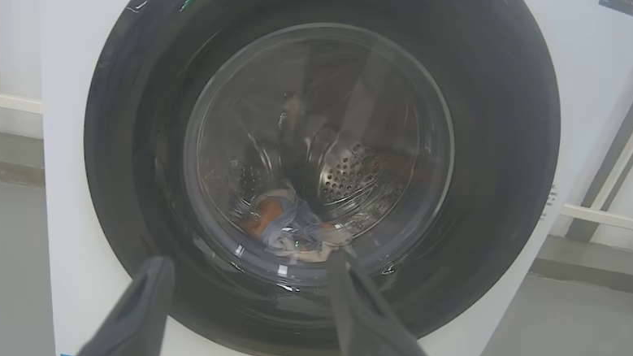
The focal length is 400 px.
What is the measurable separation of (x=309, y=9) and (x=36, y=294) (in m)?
0.774

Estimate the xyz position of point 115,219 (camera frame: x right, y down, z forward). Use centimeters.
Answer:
(-20.7, 4.3, 38.7)

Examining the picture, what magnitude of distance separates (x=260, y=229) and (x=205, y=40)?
242 mm

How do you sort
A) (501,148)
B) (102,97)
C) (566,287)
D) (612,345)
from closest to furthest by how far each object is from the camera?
(102,97) < (501,148) < (612,345) < (566,287)

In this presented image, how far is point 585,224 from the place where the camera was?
5.141 ft

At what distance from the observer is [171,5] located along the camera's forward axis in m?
0.336

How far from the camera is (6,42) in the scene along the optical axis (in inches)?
41.65

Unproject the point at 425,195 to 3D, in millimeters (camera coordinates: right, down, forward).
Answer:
(121, 22, 468)

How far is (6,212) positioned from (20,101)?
0.355 meters

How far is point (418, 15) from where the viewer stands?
377mm

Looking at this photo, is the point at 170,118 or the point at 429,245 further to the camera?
the point at 429,245

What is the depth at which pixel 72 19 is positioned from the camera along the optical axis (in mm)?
353

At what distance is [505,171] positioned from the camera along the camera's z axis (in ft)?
1.414

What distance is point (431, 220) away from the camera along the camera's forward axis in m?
0.470

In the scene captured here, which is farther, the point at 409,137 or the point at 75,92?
the point at 409,137

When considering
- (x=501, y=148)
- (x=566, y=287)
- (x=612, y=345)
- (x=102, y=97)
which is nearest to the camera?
(x=102, y=97)

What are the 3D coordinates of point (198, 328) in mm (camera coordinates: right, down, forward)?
(-139, 180, 446)

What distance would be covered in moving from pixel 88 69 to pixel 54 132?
0.076 m

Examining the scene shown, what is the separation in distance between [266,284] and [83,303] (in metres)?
0.232

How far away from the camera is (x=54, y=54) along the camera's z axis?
35.9 centimetres

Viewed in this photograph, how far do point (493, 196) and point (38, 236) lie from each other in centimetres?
100.4

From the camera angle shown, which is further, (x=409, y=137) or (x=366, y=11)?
(x=409, y=137)

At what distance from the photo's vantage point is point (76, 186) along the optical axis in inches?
15.78
